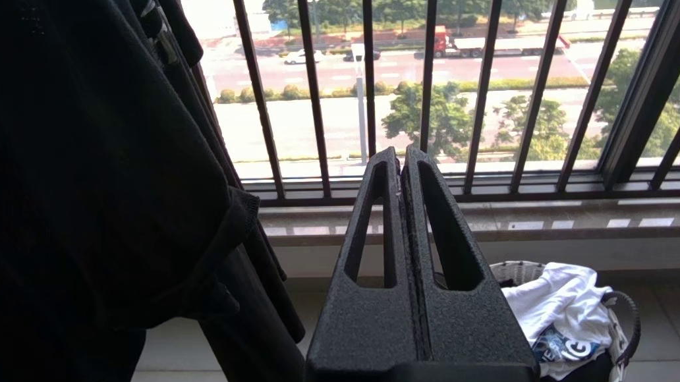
[request] What distance separates the surface at column 651, row 19 from the camera? I need it in millimeters. Return JSON.
[reply] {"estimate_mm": 913}
[request] What's the z-distance of the surface at column 498, row 250 from the camera? I need it in millimeters. Return JSON.
[reply] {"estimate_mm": 1212}
[request] Say the depth of the surface at column 268, row 215. I need it in millimeters. Return JSON.
[reply] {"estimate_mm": 1276}
[request] Depth reading at the surface at column 448, row 17? I need it in millimeters. Return JSON.
[reply] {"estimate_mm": 910}
[request] How far away from the viewer does the surface at column 677, row 92 sit? I need it in millimeters. Return JSON.
[reply] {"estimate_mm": 1012}
[request] Say the depth of the surface at column 245, row 62. I need it in millimeters. Return JSON.
[reply] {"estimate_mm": 1012}
[request] How far back from the lens is the surface at column 493, row 102? I need it in millimeters. Return JSON.
[reply] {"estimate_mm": 1048}
